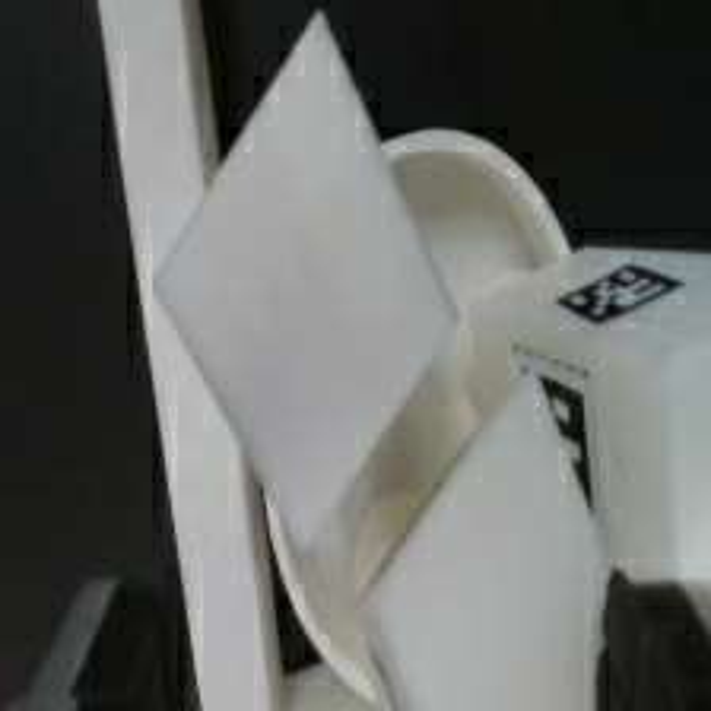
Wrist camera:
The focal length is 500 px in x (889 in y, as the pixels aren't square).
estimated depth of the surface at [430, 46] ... 166 mm
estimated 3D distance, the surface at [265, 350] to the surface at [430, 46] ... 110 mm
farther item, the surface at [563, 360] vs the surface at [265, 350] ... the surface at [563, 360]
